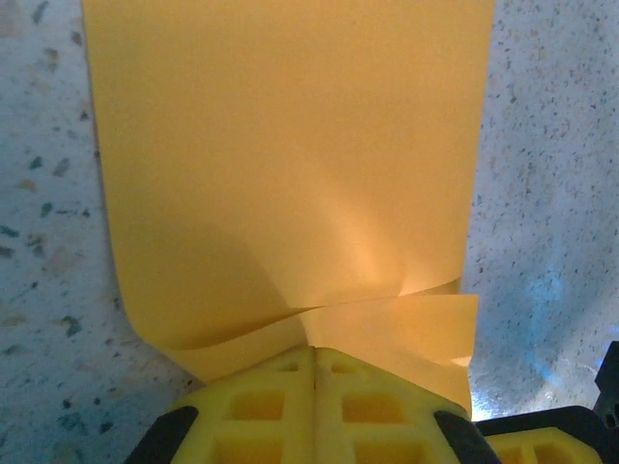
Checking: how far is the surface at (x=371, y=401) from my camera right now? 7.1 centimetres
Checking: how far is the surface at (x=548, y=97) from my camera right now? 13.9 centimetres
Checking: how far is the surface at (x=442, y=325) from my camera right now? 12.4 centimetres
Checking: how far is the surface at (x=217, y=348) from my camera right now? 7.9 centimetres
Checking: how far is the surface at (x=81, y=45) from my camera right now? 5.8 centimetres
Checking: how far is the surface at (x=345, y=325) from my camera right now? 10.0 centimetres
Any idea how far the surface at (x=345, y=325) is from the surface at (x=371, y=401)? 3.0 centimetres
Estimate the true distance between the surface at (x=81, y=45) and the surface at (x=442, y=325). 12.0 centimetres
